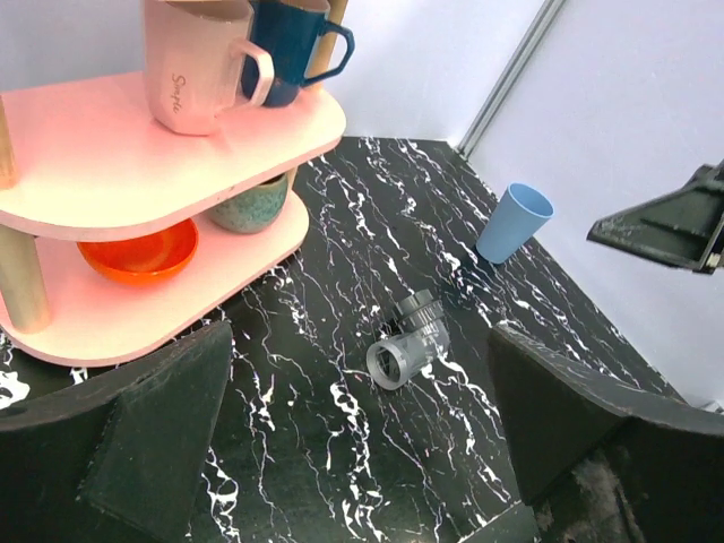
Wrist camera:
Next: depth of the dark blue mug at <289, 46> minus depth of the pink mug at <194, 62>.
Approx. 3.5 inches
Next: depth of the spot at pixel <414, 163> minus depth of the spot at pixel <428, 256>.
Approx. 7.7 inches
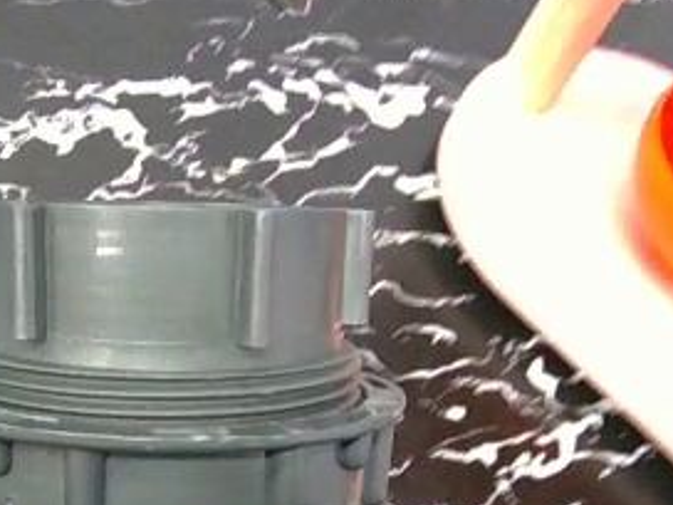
Next: depth of the spot at pixel <251, 85> minus depth of the spot at pixel <38, 261>.
Approx. 15.2 inches
Next: depth of the spot at pixel <565, 350> minus depth of the spot at pixel <3, 431>.
Approx. 12.9 inches
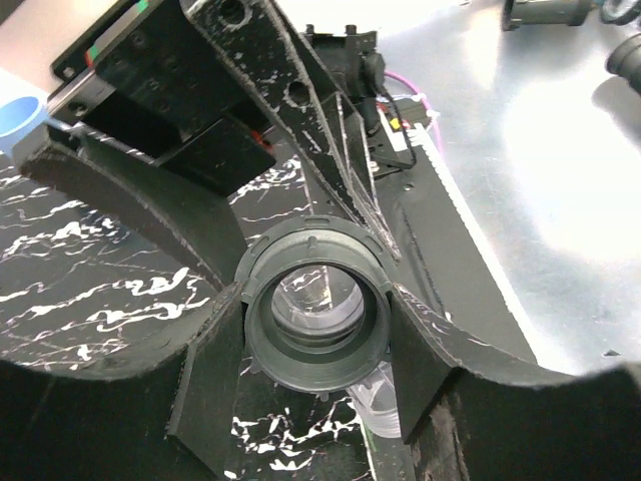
Next: depth of the spot at pixel <588, 175> minus depth of the spot at pixel <97, 200>.
Approx. 11.2 inches
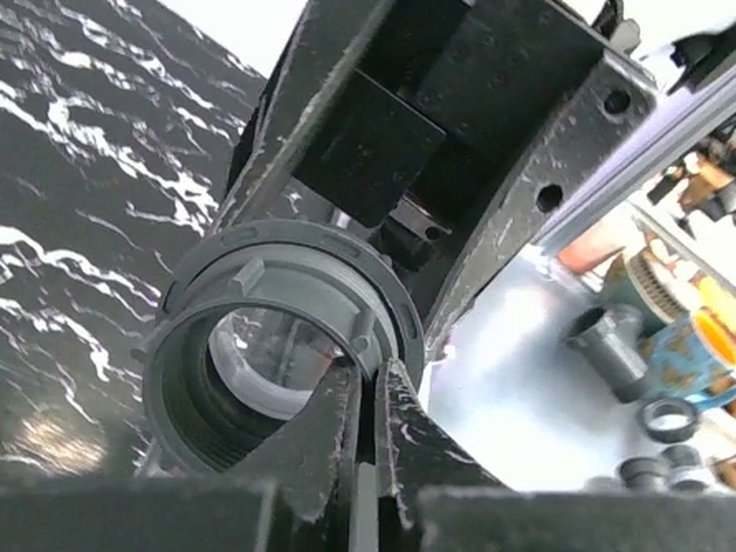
Next: depth of the spot at pixel <523, 35> minus depth of the spot at pixel <296, 314>.
Approx. 2.0 inches
